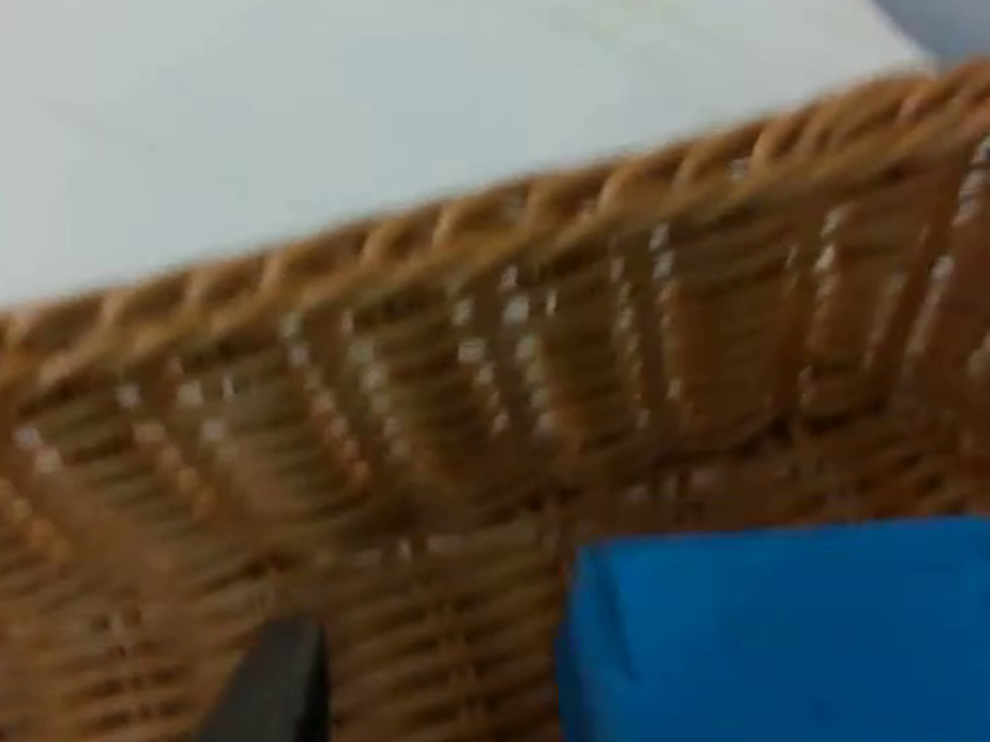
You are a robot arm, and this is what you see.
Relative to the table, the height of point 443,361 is 4.6 centimeters.
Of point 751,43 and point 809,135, point 751,43 is lower.
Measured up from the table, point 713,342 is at 3.4 centimeters.
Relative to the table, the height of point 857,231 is 4.9 centimeters.
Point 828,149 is 6.5 centimeters above the table.
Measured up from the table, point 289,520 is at 2.1 centimeters.
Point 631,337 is 4.0 centimeters above the table.
